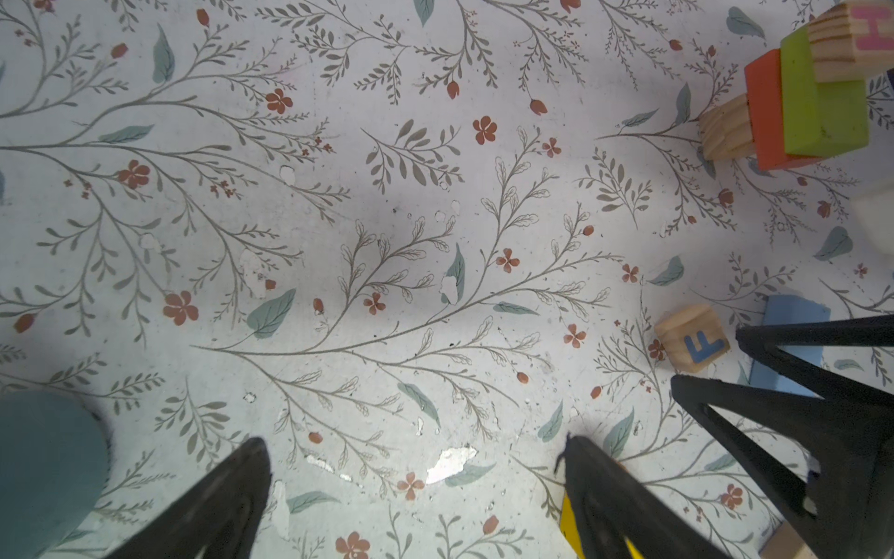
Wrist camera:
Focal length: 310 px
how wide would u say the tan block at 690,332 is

36 mm

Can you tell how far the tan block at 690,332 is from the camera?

195 mm

